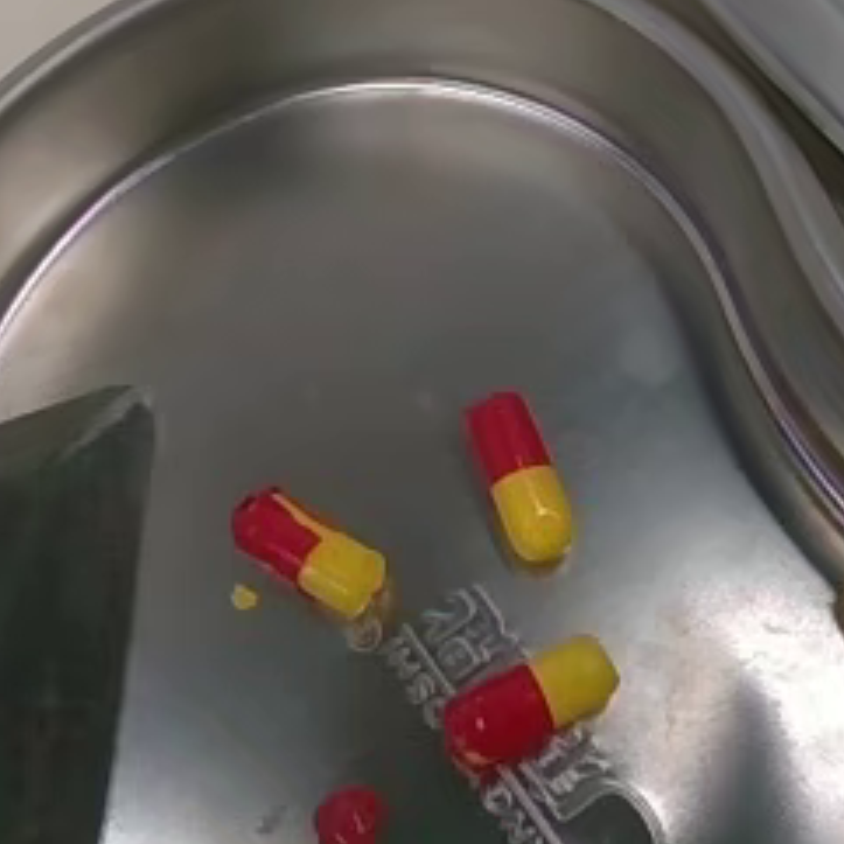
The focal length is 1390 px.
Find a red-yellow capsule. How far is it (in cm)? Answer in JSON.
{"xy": [506, 719], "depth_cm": 13.2}
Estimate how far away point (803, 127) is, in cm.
14.2
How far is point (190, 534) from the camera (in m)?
0.15
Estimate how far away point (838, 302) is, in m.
0.13
